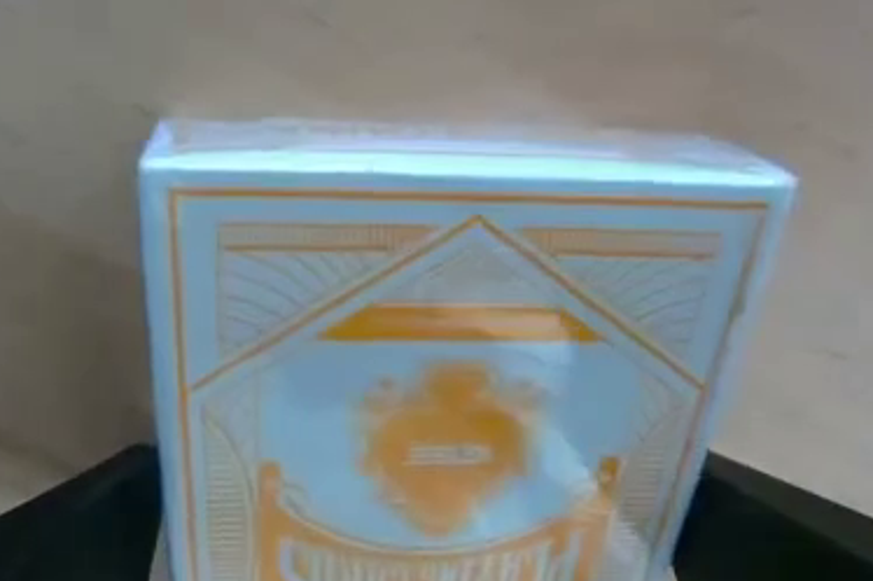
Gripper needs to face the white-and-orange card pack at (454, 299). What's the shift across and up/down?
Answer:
It needs 0.1cm to the right and 3.3cm up.
